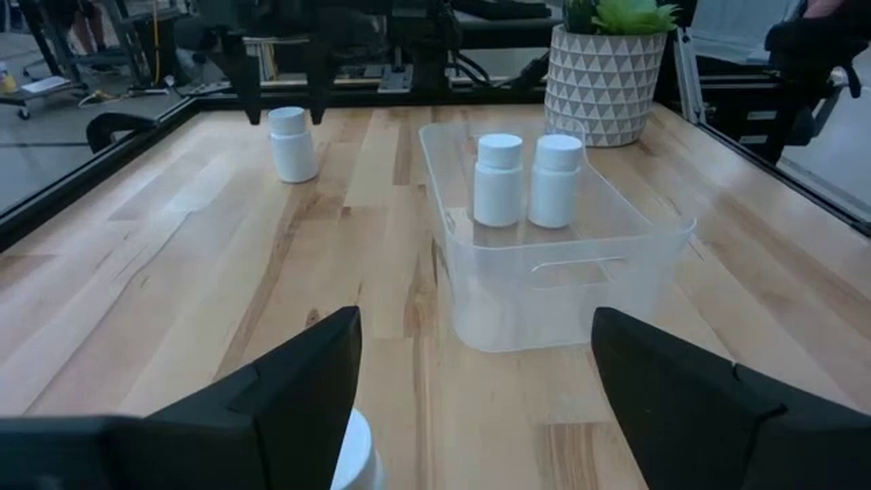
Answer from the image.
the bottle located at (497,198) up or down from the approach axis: down
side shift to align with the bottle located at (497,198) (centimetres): right: 4
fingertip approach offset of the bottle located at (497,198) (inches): 11
